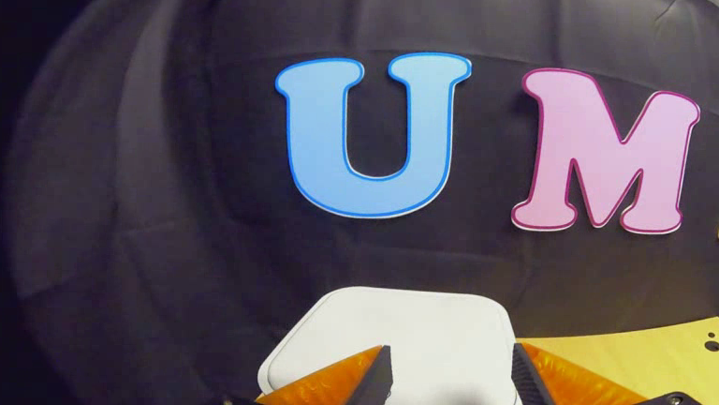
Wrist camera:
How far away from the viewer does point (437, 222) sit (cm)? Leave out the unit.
51.6
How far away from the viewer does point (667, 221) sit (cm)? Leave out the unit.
33.6
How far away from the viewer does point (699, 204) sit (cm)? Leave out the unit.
29.3
